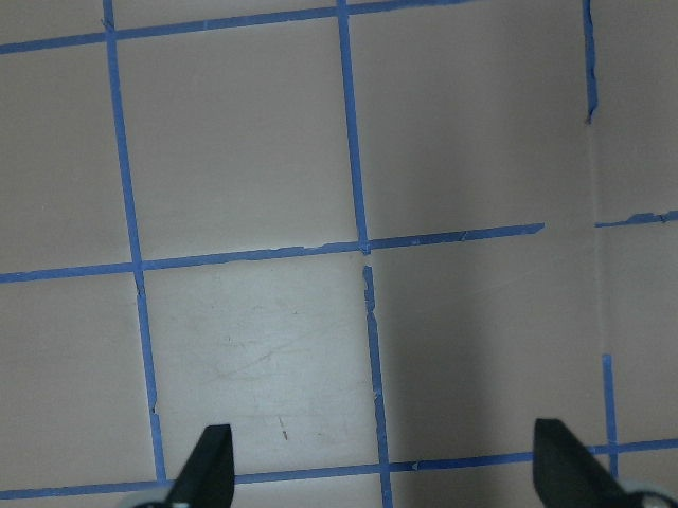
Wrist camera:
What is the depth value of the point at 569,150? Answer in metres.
0.500

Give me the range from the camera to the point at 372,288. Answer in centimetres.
51.4

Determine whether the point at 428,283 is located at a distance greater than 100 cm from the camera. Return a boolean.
false

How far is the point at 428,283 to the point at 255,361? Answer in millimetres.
201

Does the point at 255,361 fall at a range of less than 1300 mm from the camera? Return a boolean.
true

